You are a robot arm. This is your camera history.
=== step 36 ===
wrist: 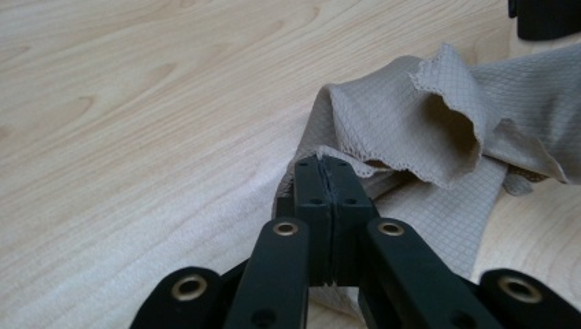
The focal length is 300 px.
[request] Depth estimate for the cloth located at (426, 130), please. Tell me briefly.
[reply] 12.5 centimeters.
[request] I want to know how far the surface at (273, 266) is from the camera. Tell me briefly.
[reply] Close to 6.0 centimeters.
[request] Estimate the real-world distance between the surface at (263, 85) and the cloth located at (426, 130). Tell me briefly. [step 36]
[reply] Looks like 9.9 centimeters.
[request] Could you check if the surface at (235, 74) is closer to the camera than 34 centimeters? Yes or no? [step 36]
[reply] yes
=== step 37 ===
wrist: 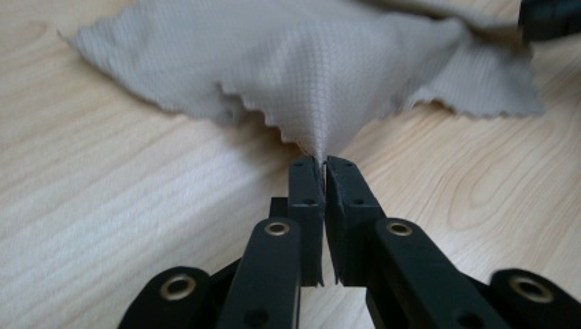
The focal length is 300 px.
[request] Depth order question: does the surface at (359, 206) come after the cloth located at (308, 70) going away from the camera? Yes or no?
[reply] no
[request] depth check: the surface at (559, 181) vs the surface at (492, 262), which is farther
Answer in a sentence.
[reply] I think the surface at (559, 181).
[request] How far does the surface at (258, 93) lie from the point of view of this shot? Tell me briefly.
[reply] About 14.0 centimeters from the camera.
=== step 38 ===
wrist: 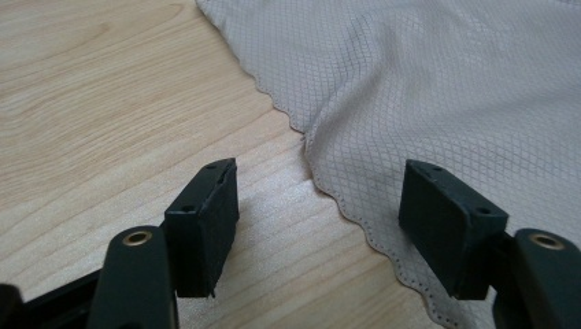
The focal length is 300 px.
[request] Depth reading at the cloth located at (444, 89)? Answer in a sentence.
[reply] Its depth is about 13.9 centimeters.
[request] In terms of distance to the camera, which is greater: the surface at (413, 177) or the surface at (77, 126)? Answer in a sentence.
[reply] The more distant is the surface at (77, 126).
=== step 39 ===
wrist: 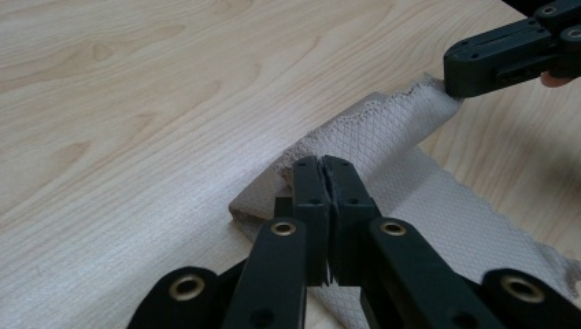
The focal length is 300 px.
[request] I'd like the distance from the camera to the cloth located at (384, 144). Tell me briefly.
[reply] About 12.5 centimeters from the camera.
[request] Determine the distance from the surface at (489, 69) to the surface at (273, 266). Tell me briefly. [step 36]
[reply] About 16.2 centimeters, straight-line.
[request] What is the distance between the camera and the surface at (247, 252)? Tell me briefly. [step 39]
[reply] Approximately 14.1 centimeters.
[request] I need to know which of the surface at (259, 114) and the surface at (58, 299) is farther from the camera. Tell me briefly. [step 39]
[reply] Probably the surface at (259, 114).
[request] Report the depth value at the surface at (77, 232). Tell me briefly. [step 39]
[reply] About 13.0 centimeters from the camera.
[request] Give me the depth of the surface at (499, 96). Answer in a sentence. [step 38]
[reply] The surface at (499, 96) sits about 13.7 centimeters away.
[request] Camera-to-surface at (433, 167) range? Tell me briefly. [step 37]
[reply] 17.1 centimeters.
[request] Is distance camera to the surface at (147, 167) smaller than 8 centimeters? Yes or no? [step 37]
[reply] no
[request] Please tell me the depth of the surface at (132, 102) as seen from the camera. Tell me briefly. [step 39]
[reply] About 17.1 centimeters.
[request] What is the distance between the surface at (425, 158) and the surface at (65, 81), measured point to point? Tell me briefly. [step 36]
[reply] About 20.1 centimeters apart.
